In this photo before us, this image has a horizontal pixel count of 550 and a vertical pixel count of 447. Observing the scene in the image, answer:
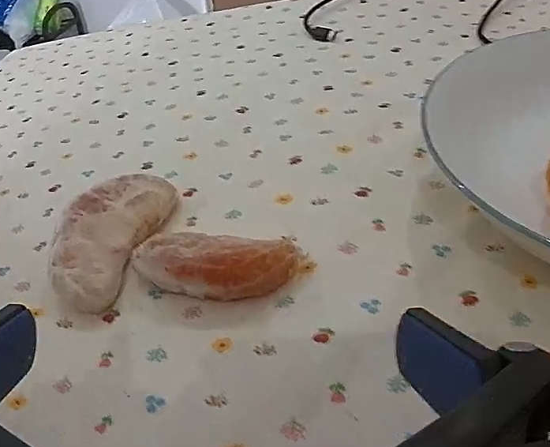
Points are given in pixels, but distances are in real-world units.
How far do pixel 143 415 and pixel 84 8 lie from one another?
1987 mm

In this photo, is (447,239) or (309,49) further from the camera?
(309,49)

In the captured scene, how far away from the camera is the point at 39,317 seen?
24.5cm

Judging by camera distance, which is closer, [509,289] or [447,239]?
[509,289]

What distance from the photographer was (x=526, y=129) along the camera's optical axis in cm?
28.3

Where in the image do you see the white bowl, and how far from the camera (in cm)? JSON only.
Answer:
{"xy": [512, 90], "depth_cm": 29.1}

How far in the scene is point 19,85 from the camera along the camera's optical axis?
0.50 meters

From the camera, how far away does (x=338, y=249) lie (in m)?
0.25

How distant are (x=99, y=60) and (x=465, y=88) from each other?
0.36 meters

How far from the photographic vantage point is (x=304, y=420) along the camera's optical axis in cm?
18.5

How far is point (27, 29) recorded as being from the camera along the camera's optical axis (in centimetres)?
176.9

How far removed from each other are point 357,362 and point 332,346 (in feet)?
0.04

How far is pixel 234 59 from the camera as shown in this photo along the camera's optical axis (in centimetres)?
45.1

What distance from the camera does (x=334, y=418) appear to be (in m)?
0.18

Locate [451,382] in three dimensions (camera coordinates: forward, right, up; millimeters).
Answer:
(105, 34, -30)

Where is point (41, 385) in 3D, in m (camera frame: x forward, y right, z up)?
(0.213, -0.090, -0.065)

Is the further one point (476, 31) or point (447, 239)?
point (476, 31)

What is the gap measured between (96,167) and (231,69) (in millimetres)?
140

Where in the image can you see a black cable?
(320, 33)
